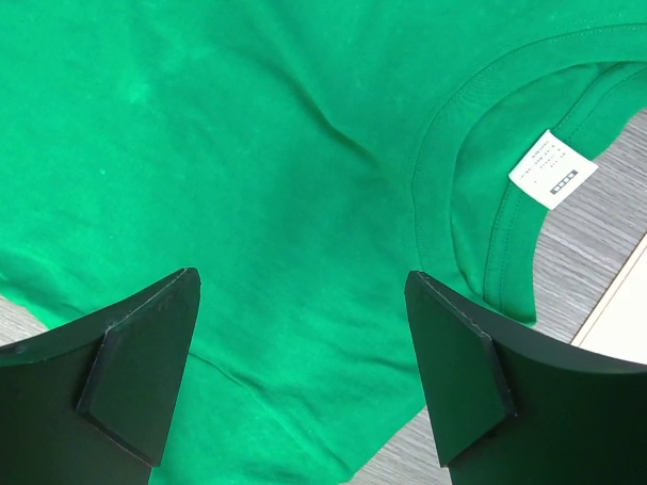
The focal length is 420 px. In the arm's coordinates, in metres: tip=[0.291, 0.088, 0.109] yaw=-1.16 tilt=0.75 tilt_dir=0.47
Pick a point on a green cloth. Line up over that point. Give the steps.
Green cloth: at (307, 139)
Where the gripper would land: (311, 240)
Gap right in the picture ~ -0.003 m
Gap up in the picture ~ 0.057 m
Picture right, in the arm's axes = (cos(yaw), sin(yaw)) = (cos(-1.16), sin(-1.16)) = (0.399, -0.917)
Picture up, in the arm's axes = (-sin(yaw), cos(yaw)) = (0.917, 0.399)
Move = gap right * picture right + gap up * picture up = -0.003 * (0.399, -0.917) + 0.057 * (0.917, 0.399) = (0.051, 0.025) m
New position = tip + move = (0.291, 0.088) + (0.051, 0.025) = (0.342, 0.113) m
Distance to move = sqrt(0.051**2 + 0.025**2) = 0.057 m
Lined up before the move (within 0.02 m)? 0.057 >= 0.02, so no
